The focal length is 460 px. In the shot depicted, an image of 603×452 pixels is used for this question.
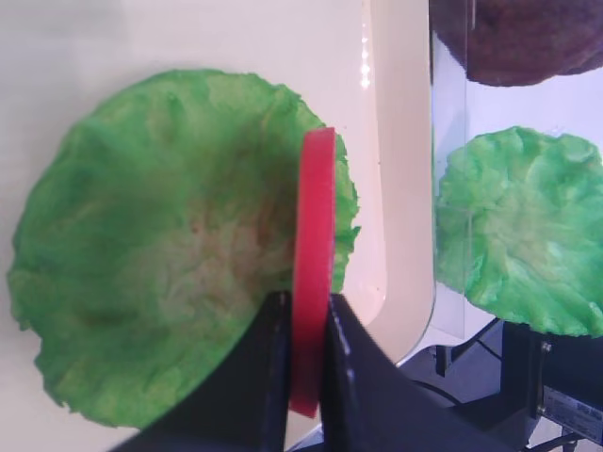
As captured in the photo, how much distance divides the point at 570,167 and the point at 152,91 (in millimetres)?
193

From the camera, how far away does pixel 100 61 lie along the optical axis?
0.444 ft

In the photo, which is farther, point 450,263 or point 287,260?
point 450,263

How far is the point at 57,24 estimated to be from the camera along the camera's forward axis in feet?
0.415

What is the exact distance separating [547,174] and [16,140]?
22.4 centimetres

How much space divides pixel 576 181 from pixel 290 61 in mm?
148

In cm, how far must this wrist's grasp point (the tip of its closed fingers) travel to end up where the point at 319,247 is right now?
3.1

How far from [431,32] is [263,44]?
0.073 meters

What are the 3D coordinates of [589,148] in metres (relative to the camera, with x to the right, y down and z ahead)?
(0.132, -0.026, 0.214)

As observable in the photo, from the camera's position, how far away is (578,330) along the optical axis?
0.249 metres

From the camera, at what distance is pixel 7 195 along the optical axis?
0.128m

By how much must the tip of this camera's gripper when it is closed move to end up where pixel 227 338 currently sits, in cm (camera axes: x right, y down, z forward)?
(-2.7, 1.8, 4.0)

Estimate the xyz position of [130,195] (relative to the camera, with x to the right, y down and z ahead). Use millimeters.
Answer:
(-48, -3, 128)

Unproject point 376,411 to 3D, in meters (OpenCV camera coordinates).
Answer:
(0.011, 0.030, 0.068)

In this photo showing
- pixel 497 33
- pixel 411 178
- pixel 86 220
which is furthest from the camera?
pixel 411 178

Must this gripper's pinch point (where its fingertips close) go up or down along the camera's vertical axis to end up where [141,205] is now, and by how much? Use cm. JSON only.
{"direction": "up", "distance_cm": 2.8}

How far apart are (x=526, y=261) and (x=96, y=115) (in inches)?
8.96

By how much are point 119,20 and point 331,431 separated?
4.85 inches

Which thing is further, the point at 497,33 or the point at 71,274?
the point at 497,33

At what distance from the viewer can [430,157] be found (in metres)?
0.211

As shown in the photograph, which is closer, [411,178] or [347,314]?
[347,314]

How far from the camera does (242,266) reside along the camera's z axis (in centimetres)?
15.9

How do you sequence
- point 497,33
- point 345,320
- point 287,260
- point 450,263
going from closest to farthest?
point 345,320 < point 287,260 < point 497,33 < point 450,263

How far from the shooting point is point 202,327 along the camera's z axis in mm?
153

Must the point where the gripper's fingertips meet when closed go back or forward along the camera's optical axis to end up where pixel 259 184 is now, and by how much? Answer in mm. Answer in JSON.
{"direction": "forward", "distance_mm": 35}

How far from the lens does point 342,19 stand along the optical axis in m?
0.189

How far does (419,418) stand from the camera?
66 mm
